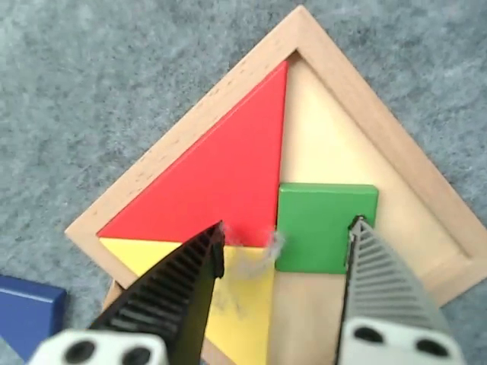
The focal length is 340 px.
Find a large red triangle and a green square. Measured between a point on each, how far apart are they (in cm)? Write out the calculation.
Large red triangle: pixel (217, 171), depth ≈ 12.1 cm
Green square: pixel (323, 223), depth ≈ 12.4 cm
Offset across the image ≈ 4.3 cm
Depth offset = 12.4 − 12.1 = 0.3 cm
Distance = √(offset across the image² + depth offset²) = √(4.3² + 0.3²) = 4.3 cm
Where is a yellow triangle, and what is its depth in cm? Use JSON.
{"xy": [237, 312], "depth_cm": 13.7}
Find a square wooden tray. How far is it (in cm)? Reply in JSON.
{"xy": [358, 94], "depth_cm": 11.2}
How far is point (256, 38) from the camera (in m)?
0.116
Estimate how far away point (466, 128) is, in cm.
12.1
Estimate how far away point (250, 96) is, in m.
0.113
